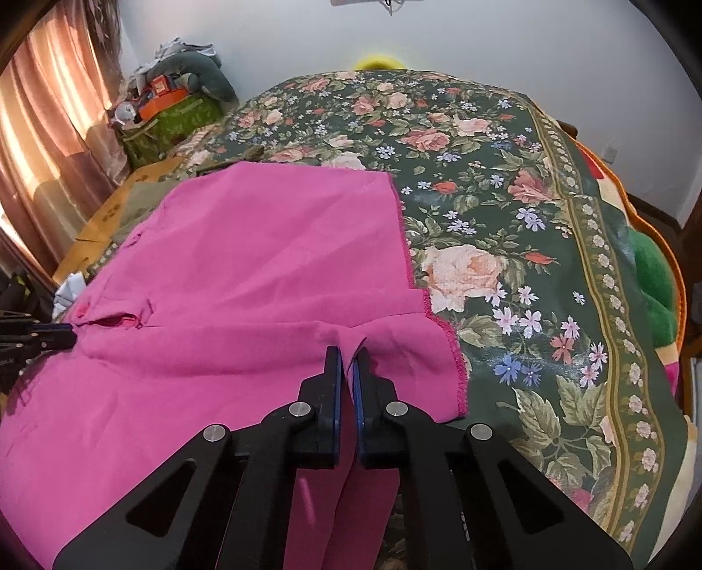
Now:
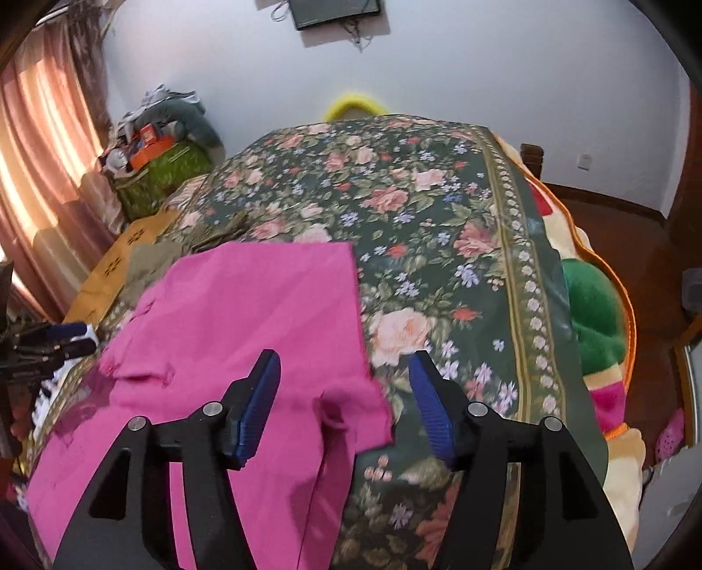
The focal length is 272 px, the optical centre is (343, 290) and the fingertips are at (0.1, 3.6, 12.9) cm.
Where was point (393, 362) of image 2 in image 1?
[457, 307]
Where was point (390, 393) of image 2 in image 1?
[458, 345]
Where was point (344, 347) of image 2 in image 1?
[388, 280]
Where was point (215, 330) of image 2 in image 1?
[214, 258]
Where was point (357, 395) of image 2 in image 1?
[417, 340]
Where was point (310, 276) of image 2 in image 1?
[342, 201]
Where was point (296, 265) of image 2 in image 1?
[324, 189]
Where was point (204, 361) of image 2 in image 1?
[196, 296]
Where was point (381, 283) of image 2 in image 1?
[428, 219]
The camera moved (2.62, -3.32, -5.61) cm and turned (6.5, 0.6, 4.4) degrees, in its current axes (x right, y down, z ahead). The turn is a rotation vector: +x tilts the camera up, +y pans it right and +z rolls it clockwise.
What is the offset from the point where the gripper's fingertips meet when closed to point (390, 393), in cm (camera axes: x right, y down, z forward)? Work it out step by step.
Match in image 1: (458, 345)
Lens distortion: small
Corrected for the turn = (458, 345) rotated by (-6.5, -0.6, -4.4) degrees = (463, 368)
Disparity in x = 463 - 390 = 73 px
Pixels from centre = 463 - 343 = 120 px
Depth = (focal length * move right - pixels from centre * move ahead) / disparity = (272 * 2.62 - 120 * (-5.61)) / 73 = (712.64 - (-673.2)) / 73 = 1385.84 / 73 = 19.0 cm
Right of the camera: about 3.5 cm
Down from the camera: about 7.6 cm
Offset = (right, down, depth) - fingertips = (3.5, 7.6, 19.0) - (0.1, 3.6, 12.9) = (3.4, 4.0, 6.1) cm
Between the fingers? no
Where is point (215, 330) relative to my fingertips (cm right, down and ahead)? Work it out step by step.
Match in image 1: (214, 258)
Lens distortion: too large to triangulate
Depth by eye: about 23.3 cm
Right of the camera: about -12.0 cm
Down from the camera: about 3.7 cm
Offset = (right, down, depth) - fingertips = (-12.0, 3.7, 23.3) - (0.1, 3.6, 12.9) = (-12.1, 0.1, 10.4) cm
Between the fingers? no
